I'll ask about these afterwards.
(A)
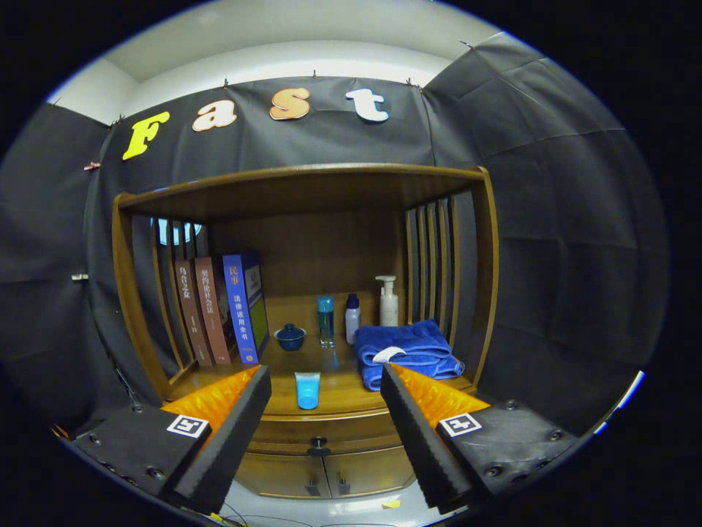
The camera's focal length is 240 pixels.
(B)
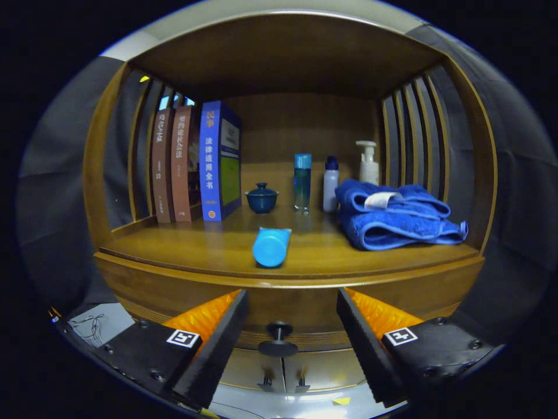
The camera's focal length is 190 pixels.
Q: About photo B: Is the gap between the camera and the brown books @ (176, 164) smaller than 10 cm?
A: No.
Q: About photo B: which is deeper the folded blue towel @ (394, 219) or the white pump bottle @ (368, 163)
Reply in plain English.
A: It would be the white pump bottle.
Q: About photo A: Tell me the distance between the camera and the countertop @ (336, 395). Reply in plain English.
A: About 33.8 cm from the camera.
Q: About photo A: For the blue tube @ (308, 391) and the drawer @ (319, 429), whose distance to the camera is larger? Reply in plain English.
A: That's the blue tube.
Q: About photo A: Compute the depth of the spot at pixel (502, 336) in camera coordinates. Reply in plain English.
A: Approximately 77.2 cm.
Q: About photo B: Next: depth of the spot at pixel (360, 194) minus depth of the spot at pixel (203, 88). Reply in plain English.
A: Just about -13.8 cm.
